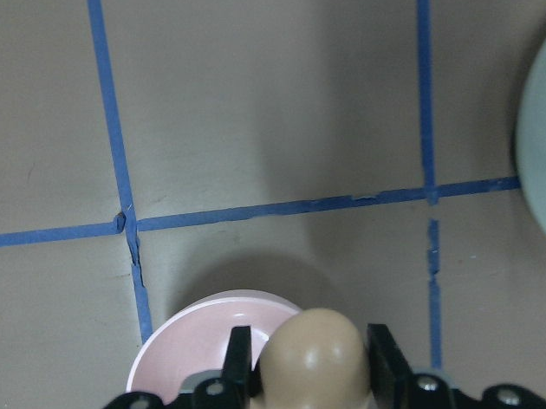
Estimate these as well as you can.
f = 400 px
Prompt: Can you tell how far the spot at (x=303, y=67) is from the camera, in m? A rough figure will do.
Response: 0.30

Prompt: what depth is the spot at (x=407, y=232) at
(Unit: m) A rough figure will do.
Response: 0.32

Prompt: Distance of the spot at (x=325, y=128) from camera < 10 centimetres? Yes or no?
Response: No

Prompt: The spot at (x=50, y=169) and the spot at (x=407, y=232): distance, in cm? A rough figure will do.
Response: 28

